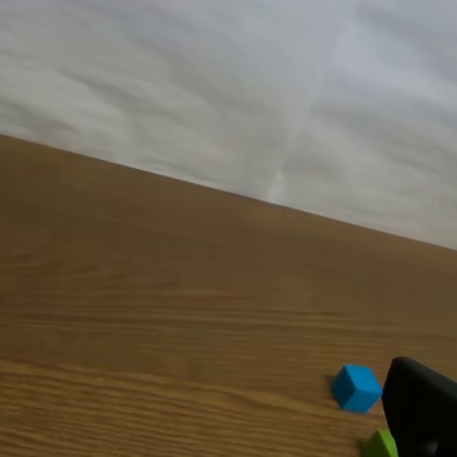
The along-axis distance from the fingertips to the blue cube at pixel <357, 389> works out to 18 cm.
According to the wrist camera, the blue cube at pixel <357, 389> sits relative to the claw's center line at 19 cm down.
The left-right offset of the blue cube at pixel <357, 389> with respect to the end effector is 14 cm right.
